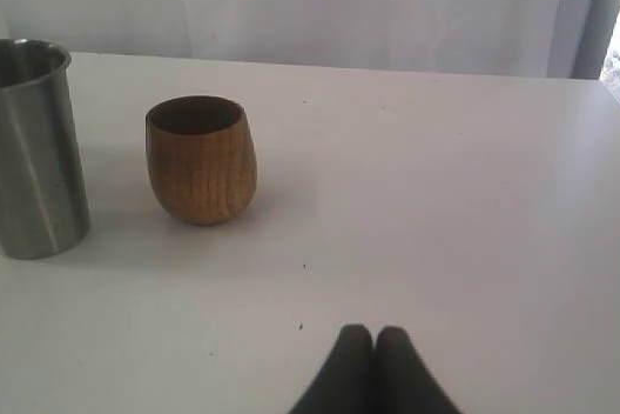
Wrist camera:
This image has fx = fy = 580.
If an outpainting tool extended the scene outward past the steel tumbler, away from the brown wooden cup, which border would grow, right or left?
left
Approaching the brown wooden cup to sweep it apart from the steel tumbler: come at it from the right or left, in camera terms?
left
